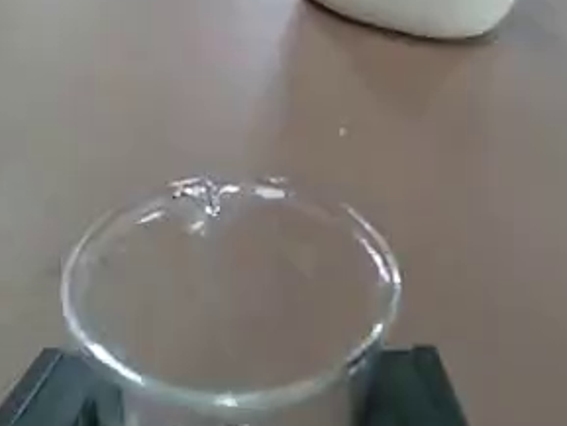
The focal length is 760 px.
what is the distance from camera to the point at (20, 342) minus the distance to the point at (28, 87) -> -9.5 centimetres
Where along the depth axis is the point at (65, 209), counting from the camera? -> 24.9 centimetres
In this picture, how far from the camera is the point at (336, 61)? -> 35.9 centimetres
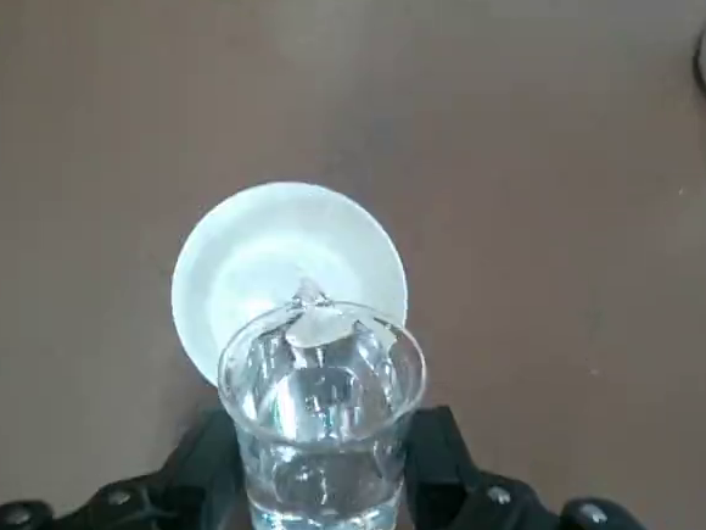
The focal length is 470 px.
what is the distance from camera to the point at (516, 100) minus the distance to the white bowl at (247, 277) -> 9.7 centimetres
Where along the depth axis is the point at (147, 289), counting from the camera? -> 26.9 centimetres
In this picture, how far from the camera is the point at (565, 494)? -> 28.8 centimetres
